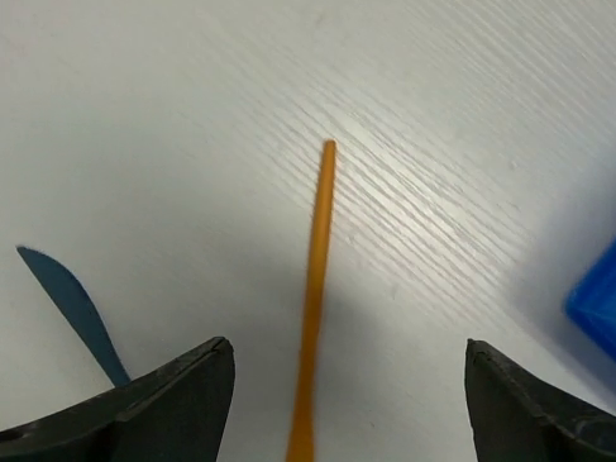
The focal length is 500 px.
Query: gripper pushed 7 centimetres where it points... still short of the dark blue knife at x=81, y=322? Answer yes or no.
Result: no
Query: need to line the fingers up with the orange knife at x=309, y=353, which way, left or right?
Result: left
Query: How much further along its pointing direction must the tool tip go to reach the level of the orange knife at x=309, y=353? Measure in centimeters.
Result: 4.6 centimetres
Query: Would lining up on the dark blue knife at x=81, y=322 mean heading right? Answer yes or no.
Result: no
